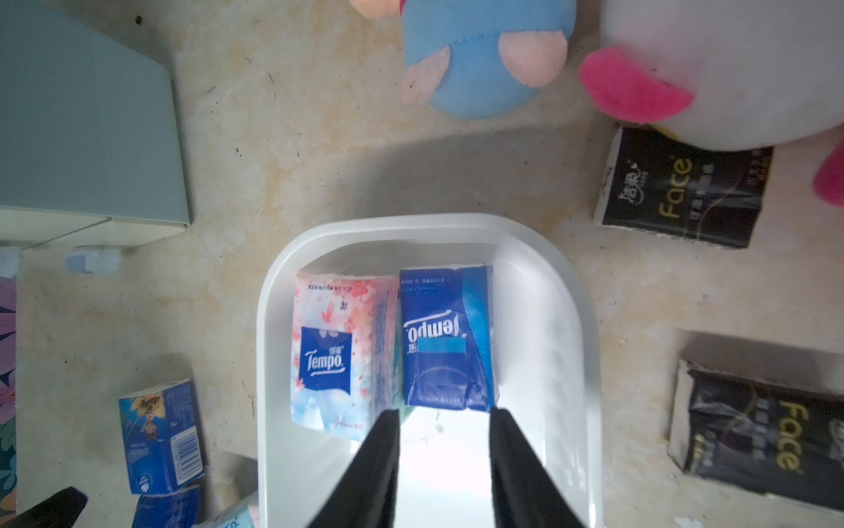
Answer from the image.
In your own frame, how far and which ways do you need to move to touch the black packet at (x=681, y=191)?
4.6 in to the right, 2.1 in up, 3.0 in forward
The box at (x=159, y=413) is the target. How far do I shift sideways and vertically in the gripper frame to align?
8.3 in to the left, 4.4 in down
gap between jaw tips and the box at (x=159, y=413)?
10.1 in
